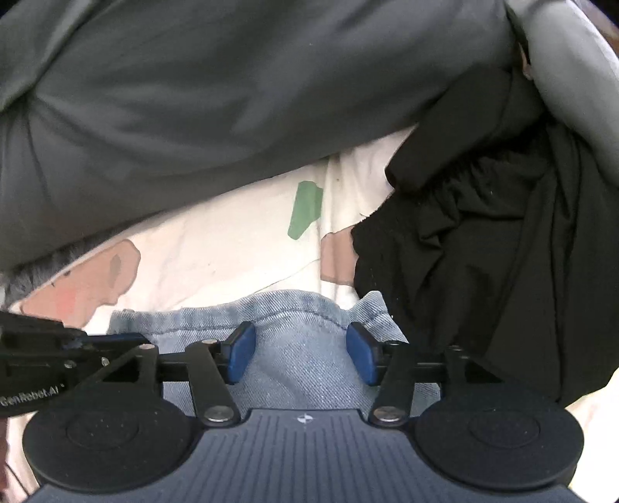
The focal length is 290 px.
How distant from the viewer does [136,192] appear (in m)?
0.213

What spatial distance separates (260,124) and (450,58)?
0.147 metres

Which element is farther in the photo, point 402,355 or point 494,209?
point 494,209

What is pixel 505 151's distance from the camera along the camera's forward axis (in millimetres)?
161

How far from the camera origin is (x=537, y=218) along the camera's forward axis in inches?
5.67

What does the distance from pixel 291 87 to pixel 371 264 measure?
0.136 metres

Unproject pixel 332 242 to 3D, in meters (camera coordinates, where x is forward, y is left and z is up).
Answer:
(0.215, -0.015, 0.017)

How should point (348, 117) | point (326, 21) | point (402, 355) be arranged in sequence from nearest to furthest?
point (402, 355)
point (326, 21)
point (348, 117)

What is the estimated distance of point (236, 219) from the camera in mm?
243

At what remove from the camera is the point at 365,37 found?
0.139 metres

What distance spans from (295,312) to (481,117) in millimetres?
182

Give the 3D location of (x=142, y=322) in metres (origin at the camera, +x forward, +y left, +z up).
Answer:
(0.154, 0.106, -0.035)

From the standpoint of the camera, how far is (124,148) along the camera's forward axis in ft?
0.587

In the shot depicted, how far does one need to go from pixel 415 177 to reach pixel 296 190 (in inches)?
4.18

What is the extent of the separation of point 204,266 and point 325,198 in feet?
0.378

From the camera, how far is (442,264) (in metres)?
0.173

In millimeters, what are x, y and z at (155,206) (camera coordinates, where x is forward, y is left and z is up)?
(232, 145, 54)

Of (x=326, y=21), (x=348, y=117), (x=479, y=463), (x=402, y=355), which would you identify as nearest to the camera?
(x=479, y=463)

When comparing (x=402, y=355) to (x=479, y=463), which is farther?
(x=402, y=355)

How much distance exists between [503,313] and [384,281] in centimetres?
8.4

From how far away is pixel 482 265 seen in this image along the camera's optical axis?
0.159 metres

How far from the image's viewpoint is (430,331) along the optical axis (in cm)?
16.9

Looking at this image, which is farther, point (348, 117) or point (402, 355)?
point (348, 117)
